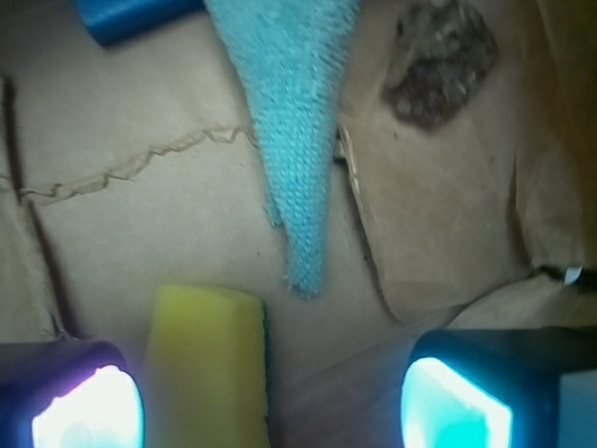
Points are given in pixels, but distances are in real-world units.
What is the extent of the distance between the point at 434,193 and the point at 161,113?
0.332 ft

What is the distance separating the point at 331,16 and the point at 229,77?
0.044 metres

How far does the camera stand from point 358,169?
5.01 inches

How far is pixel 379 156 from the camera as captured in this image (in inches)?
5.36

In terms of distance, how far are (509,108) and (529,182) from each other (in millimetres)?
29

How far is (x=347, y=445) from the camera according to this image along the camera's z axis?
4.99 inches

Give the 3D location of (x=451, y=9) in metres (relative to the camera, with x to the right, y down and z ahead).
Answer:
(0.047, -0.065, 0.112)

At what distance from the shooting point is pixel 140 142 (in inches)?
4.74

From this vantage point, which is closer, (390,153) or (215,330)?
(215,330)

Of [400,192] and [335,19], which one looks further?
[400,192]

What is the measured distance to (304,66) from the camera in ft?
0.324

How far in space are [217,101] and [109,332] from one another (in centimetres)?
8.7

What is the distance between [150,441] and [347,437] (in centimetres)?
6.9

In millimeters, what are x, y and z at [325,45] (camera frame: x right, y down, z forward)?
(7, -49, 101)

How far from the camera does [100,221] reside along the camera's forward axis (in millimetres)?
116

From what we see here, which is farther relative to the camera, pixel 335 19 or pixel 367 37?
pixel 367 37

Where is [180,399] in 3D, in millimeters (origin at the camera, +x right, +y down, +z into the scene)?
(-31, 47, 93)

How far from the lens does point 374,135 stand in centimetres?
13.7

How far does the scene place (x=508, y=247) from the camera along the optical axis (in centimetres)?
14.2

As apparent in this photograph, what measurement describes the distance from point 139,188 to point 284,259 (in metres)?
0.056

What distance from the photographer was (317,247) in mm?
113
